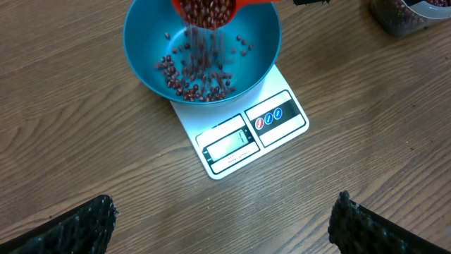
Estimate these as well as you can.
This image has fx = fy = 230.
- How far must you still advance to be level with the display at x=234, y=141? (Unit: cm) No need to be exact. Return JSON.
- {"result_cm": 19}
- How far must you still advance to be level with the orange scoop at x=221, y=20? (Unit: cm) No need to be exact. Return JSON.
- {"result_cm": 18}
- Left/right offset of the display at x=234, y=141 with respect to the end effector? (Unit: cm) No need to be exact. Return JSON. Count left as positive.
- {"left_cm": -1}
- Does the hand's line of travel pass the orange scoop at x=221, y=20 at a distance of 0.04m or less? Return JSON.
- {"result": false}
